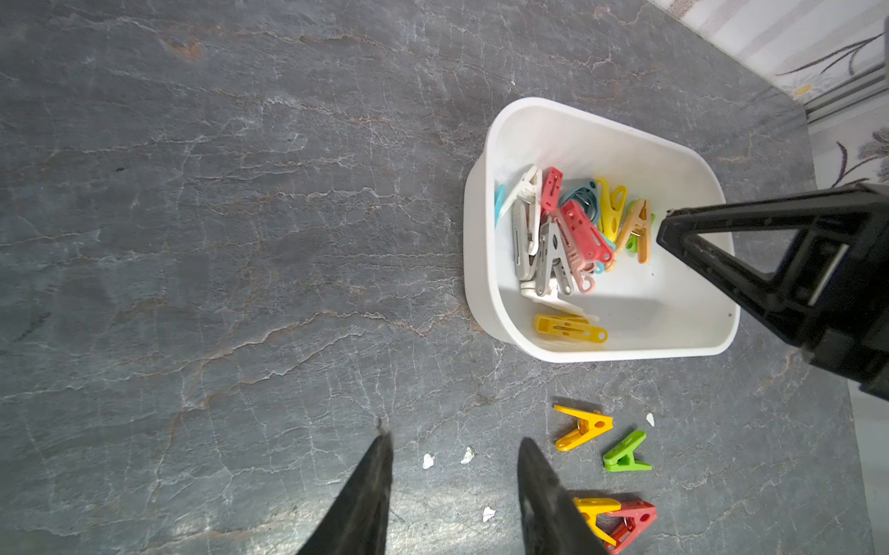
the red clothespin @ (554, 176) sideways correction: right: 0.087 meters
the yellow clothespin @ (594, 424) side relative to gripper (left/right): right
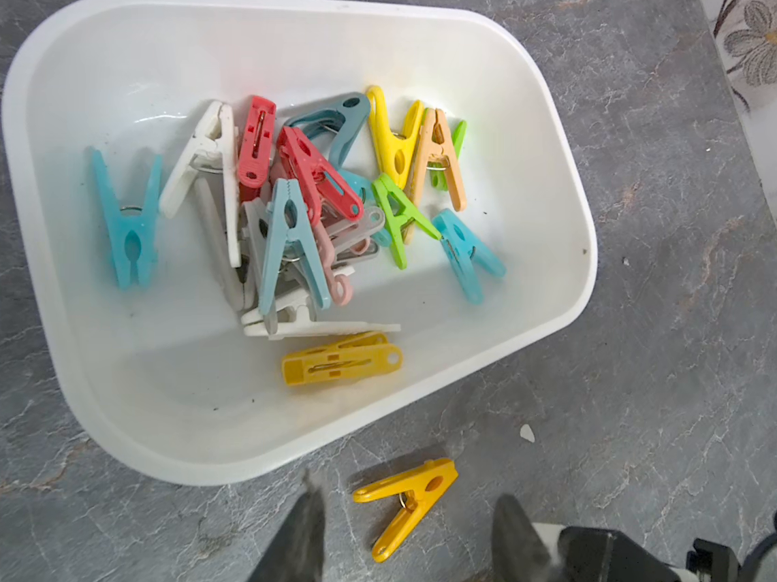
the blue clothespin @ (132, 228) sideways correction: left: 0.113 meters
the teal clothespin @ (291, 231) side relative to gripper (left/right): left
